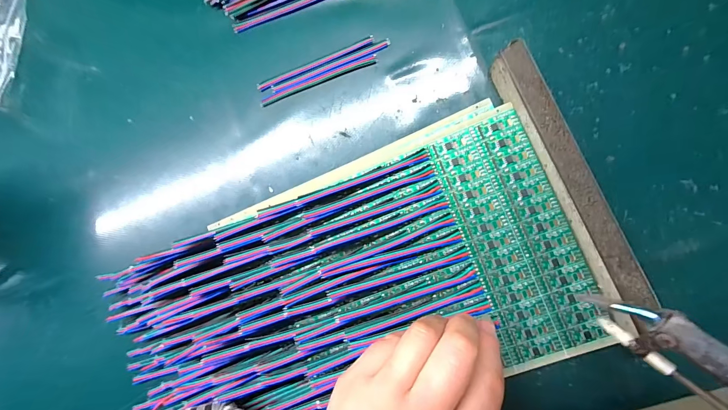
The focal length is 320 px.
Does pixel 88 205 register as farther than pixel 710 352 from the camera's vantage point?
Yes

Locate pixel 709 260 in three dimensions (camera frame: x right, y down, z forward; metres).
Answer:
(0.220, 0.036, 0.203)

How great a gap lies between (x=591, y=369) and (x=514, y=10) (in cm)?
25.2

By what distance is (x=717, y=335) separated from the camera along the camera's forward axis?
200 mm

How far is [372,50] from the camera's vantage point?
0.24 meters

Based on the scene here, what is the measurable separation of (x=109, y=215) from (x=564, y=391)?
1.661ft

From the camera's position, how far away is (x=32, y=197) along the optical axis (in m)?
0.34

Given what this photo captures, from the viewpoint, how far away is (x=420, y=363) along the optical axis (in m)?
0.15

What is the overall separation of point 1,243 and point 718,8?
2.063ft

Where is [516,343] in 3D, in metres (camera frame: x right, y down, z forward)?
(0.098, 0.089, 0.205)

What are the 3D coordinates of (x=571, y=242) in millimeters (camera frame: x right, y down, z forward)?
(132, 24, 203)

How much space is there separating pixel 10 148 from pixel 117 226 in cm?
13.0

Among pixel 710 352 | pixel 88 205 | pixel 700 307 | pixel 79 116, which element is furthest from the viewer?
pixel 88 205

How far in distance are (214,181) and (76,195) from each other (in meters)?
0.15

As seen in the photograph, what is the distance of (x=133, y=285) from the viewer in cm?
24.7

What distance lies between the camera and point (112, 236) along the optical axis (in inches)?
16.05

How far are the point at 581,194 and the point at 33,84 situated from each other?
0.47 m

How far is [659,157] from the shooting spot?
21.3 centimetres

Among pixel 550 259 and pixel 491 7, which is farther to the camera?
pixel 491 7

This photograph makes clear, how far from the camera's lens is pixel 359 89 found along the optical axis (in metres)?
0.24

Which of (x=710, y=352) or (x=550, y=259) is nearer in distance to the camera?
(x=710, y=352)

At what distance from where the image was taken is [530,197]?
208 millimetres

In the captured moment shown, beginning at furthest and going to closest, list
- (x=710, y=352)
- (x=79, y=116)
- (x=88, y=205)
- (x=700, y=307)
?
(x=88, y=205)
(x=79, y=116)
(x=700, y=307)
(x=710, y=352)
